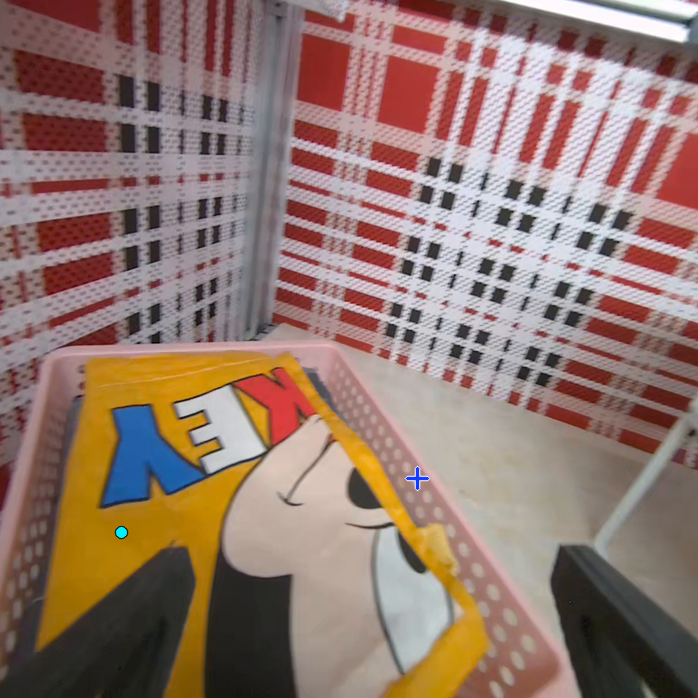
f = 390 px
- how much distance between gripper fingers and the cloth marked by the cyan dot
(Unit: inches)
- roughly 7.0 inches
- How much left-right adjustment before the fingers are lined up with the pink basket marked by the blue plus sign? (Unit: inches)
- right: 1.5 inches
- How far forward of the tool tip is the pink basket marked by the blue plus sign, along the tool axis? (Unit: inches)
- roughly 6.6 inches
